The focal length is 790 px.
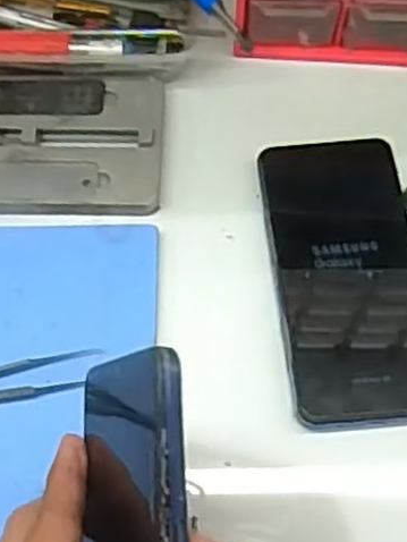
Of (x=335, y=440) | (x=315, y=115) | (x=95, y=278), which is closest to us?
(x=335, y=440)

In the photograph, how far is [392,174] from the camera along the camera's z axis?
17.74 inches

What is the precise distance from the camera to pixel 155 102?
1.533ft

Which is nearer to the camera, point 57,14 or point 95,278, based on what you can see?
point 95,278

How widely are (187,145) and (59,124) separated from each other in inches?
2.96

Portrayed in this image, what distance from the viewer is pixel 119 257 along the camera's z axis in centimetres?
42.8

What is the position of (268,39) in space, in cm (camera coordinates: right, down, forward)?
(3.8, -13.8, 49.0)

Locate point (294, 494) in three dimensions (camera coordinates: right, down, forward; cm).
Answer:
(4.3, 10.6, 37.2)

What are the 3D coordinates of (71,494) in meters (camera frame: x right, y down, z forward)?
(-0.051, 0.088, 0.301)

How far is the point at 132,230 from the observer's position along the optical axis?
0.44 meters

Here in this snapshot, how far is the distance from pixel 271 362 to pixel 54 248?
13.3 cm

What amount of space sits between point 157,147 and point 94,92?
0.179 feet

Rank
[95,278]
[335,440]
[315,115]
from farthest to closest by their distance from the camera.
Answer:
[315,115], [95,278], [335,440]

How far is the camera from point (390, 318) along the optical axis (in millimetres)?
403

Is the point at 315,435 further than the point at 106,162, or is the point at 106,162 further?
the point at 106,162

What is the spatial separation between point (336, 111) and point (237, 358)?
160 mm

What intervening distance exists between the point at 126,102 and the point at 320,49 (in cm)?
12.4

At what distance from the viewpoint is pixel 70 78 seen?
47.4cm

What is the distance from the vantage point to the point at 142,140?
17.78 inches

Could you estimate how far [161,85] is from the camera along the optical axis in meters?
0.47

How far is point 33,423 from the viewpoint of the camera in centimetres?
37.5

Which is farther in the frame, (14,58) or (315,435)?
(14,58)

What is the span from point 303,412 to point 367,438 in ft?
0.11
